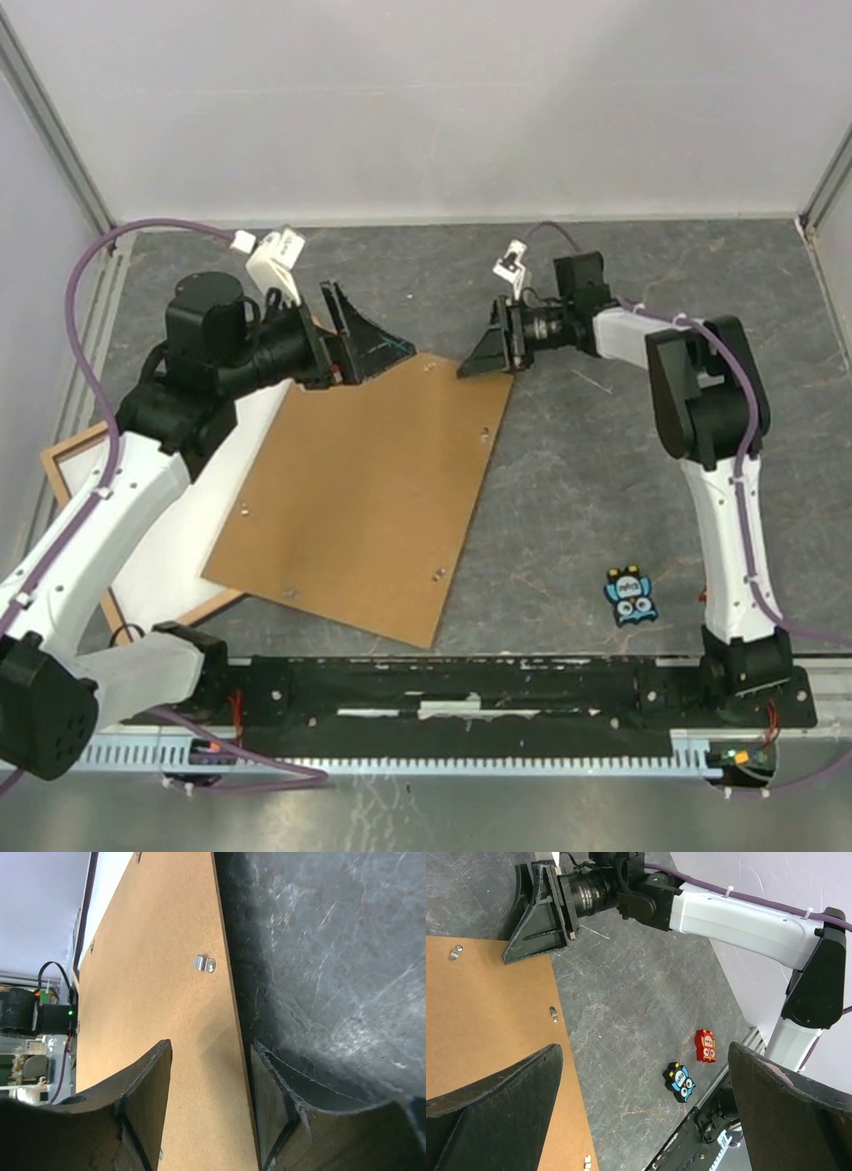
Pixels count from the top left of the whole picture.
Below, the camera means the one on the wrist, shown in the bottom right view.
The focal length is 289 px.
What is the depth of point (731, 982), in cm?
83.9
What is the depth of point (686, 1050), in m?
0.606
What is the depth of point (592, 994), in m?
0.475
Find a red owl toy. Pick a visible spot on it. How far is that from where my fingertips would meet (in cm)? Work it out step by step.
Where the fingertips would meet: at (643, 1048), depth ≈ 14.9 cm
Red owl toy: at (705, 1045), depth ≈ 62.9 cm
Ahead = object depth - fingertip depth = 62.9 - 14.9 = 48.0 cm
Right of the fingertips ≈ 12.7 cm
Down from the fingertips ≈ 5.4 cm
Straight-line distance = sqrt(ahead^2 + right^2 + down^2) = sqrt(48.0^2 + 12.7^2 + 5.4^2) = 49.9 cm
